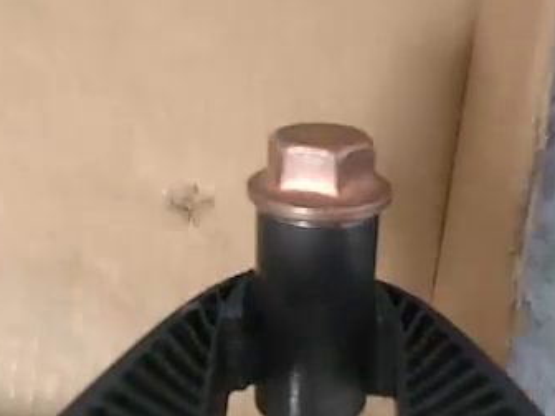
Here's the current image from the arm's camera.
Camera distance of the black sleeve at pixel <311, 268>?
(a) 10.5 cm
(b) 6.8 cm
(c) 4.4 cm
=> a
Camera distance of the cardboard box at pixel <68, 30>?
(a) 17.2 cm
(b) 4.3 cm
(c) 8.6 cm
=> a
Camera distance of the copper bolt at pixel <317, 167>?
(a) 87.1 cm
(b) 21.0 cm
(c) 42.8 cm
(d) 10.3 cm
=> d
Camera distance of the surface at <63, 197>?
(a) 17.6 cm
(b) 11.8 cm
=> a
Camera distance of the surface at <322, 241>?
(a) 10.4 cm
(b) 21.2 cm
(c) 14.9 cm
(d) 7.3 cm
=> a
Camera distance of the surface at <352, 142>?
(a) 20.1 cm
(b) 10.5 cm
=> b
